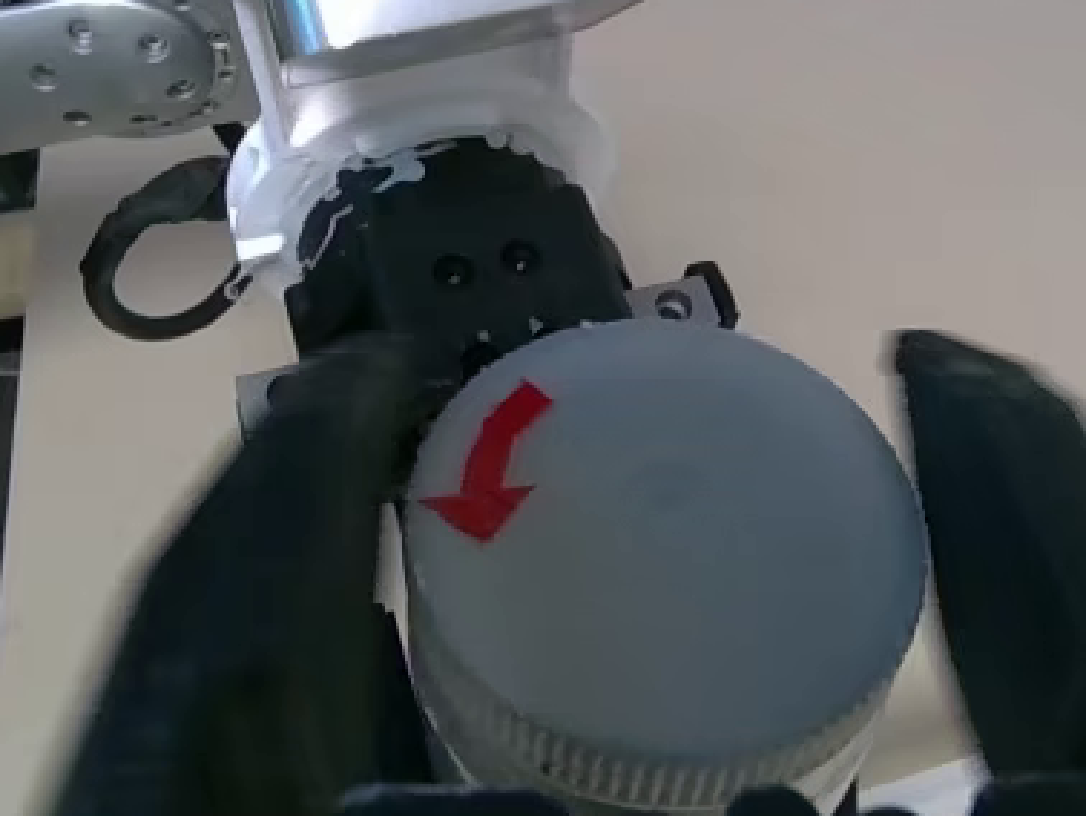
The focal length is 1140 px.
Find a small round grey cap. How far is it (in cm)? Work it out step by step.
Location: (667, 544)
Opposite edges: (409, 564), (926, 564)
Size in pixels = 926 - 409 = 517 px
True size ≈ 4.9 cm
Depth = focal length · true size / size in pixels = 1140 · 4.9 / 517 = 10.8 cm
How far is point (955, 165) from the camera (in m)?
0.44
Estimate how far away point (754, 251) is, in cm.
40.1
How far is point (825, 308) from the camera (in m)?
0.38
